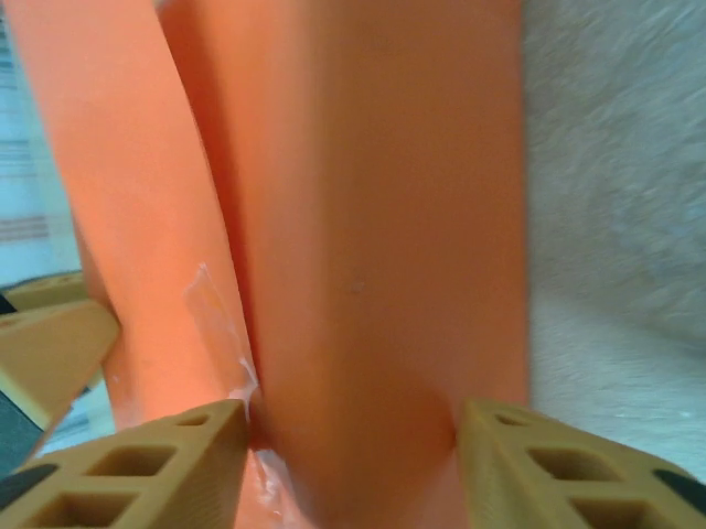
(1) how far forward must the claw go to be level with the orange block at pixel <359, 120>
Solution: 0.014 m
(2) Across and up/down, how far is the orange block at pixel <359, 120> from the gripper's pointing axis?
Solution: 0.001 m to the right and 0.060 m up
